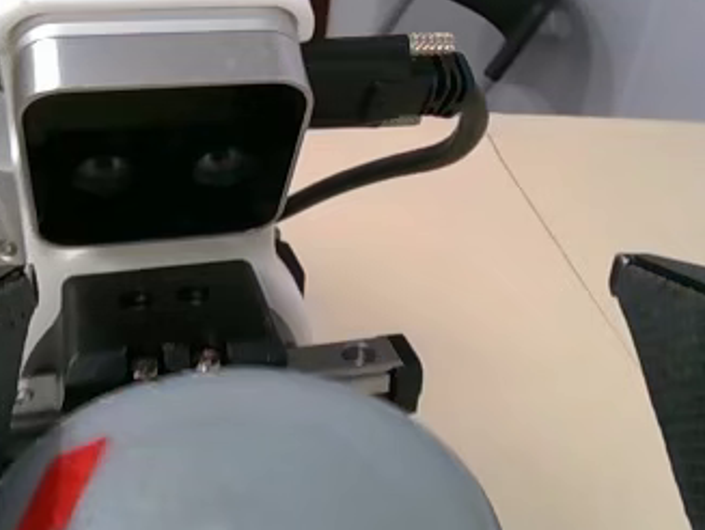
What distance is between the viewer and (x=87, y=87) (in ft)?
0.362

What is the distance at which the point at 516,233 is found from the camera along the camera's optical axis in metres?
0.519

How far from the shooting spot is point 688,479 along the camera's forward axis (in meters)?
0.090

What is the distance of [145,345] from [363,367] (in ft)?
0.130

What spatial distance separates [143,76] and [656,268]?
0.069 metres

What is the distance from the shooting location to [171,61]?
11.6cm

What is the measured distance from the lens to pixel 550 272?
1.602 feet

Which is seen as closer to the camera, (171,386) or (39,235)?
(171,386)

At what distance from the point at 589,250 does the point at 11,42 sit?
1.440 feet

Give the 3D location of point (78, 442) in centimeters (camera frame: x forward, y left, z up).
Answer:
(8.1, 2.6, -1.7)

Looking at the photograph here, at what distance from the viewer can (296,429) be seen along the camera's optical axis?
83mm

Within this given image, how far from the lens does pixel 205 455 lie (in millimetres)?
79

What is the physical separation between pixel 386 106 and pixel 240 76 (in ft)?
0.193

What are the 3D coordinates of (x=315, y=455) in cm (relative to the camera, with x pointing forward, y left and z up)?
(8.0, 0.4, -1.8)

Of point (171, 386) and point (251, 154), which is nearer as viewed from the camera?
point (171, 386)

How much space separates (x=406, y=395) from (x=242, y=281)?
0.117 feet

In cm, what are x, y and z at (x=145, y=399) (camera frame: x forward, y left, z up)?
(8.5, 2.1, -1.4)

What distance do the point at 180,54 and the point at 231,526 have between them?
0.226 ft

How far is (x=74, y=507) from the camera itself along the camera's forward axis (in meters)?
0.074

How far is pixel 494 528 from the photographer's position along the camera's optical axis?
8.5 centimetres
